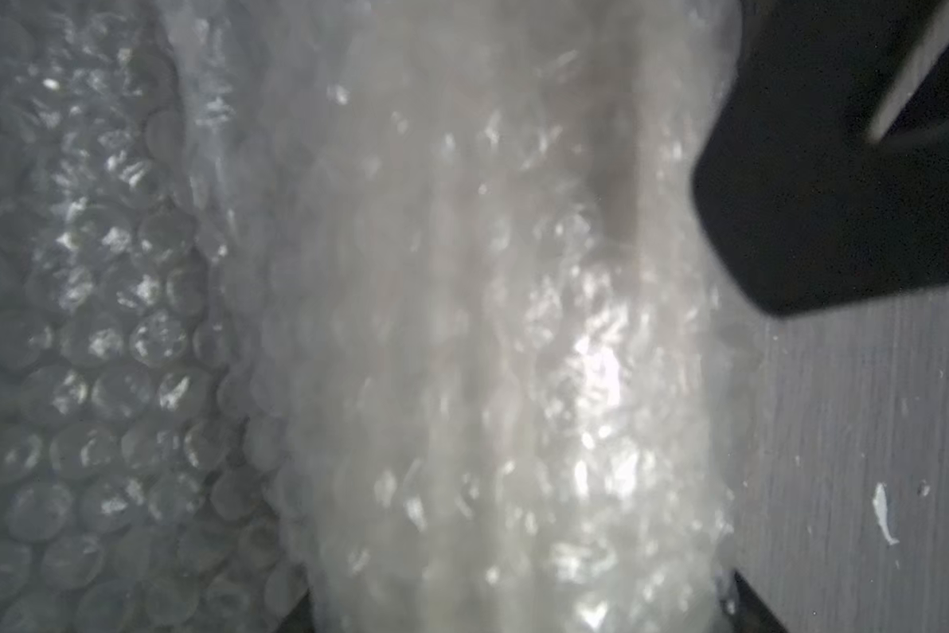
By how much, and which way, is the bubble wrap at (19,579) off to the side of the gripper? Measure in centimeters. Round it. Return JSON. Positive means left. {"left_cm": 9}
Checking: how far is the bubble wrap at (19,579) from my camera right now? Measure in centimeters. Round it. Return JSON. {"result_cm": 10}
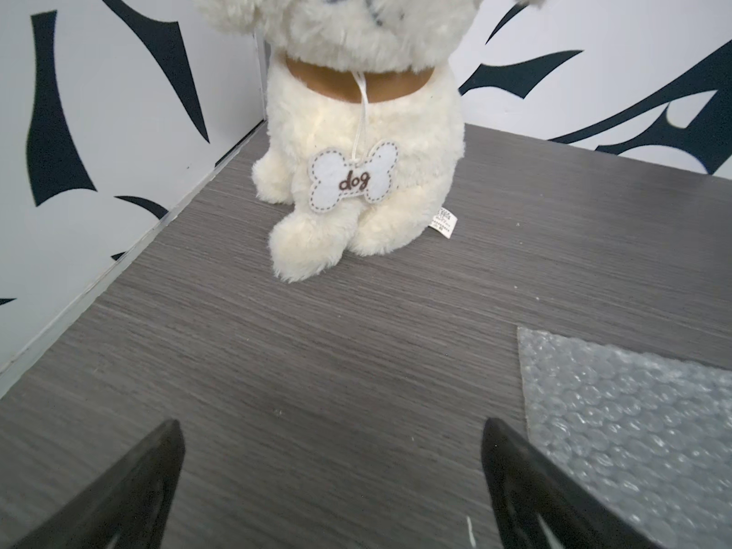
By how much, and which way, is the bubble wrap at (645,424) off to the side of the gripper? Measure in centimeters. Round it. Return JSON. Count left as positive. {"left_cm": -17}
Checking: how far is the bubble wrap from my camera right now? Measure in centimeters. Round it. Return JSON. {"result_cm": 16}
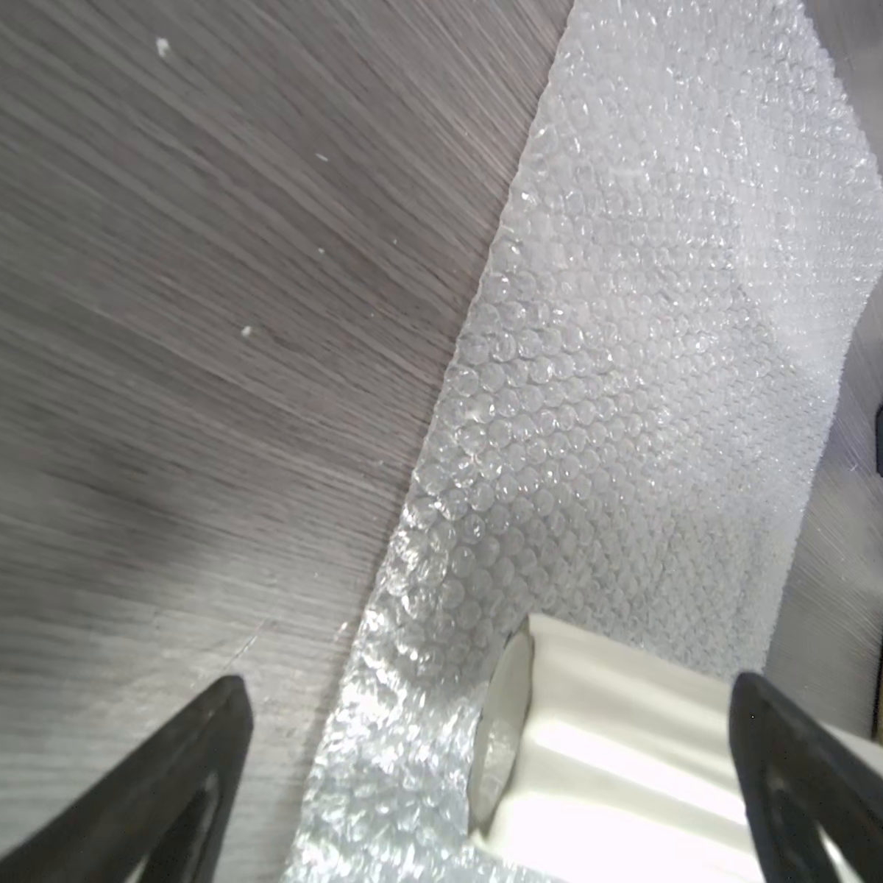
By how much, and which way, is the bubble wrap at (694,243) off to the side of the gripper? Measure in centimeters. Round it. Return JSON. Positive means left. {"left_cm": -10}
Checking: how far is the bubble wrap from my camera right now? Measure in centimeters. Round it. Return JSON. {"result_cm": 22}
